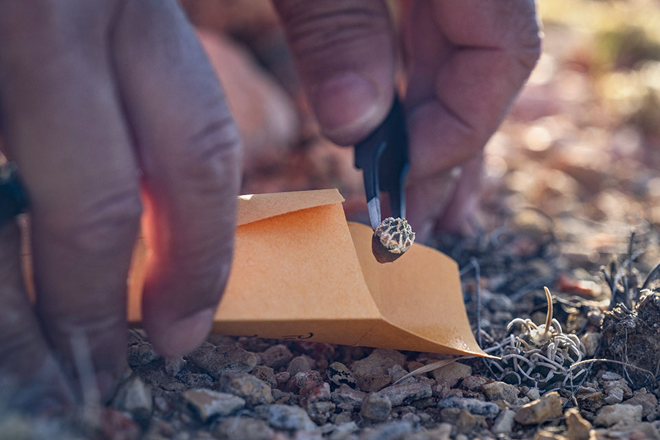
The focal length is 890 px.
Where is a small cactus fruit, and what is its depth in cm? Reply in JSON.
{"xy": [391, 239], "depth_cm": 15.8}
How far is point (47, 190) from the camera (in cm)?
12.7
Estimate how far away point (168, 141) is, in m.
0.132
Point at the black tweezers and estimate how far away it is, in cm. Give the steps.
Location: (386, 163)
Edge pixels: (375, 228), (395, 96)
Size in the image = sqrt((395 - 375)**2 + (228 - 96)**2) = 134 px
Actual size ~ 2.9 cm
Distance from the camera = focal length * actual size / size in the image = 890 * 2.9 / 134 = 19.3 cm
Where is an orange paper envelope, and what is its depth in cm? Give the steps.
Location: (329, 280)
Edge pixels: (139, 242), (464, 311)
Size in the image = sqrt((464 - 139)**2 + (311 - 242)**2) = 332 px
Actual size ~ 5.8 cm
Distance from the camera = focal length * actual size / size in the image = 890 * 5.8 / 332 = 15.5 cm
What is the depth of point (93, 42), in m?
0.130
